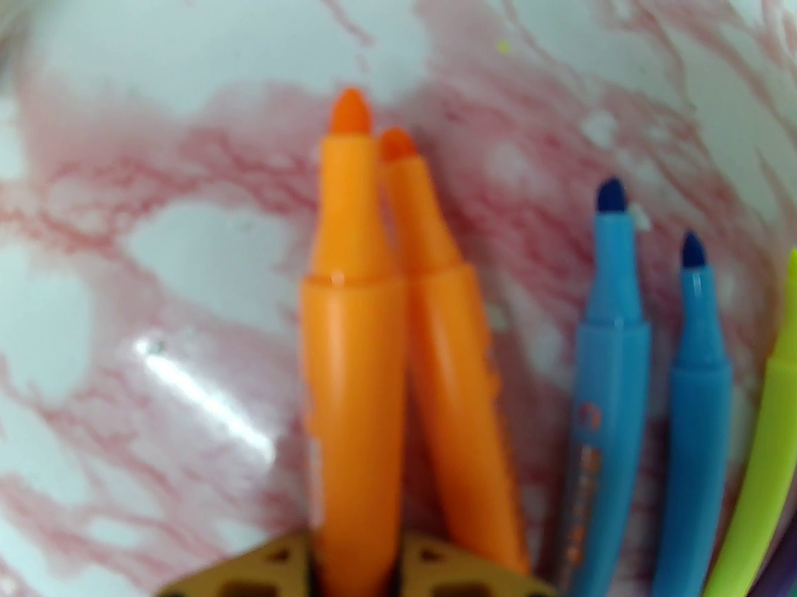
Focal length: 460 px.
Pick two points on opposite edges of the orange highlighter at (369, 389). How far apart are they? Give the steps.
True size ≈ 1.4 cm
Edge pixels: (308, 389), (405, 389)
Size in the image = 405 - 308 = 97 px
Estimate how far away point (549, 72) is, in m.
0.07
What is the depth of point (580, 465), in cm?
7.6
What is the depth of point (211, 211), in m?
0.09
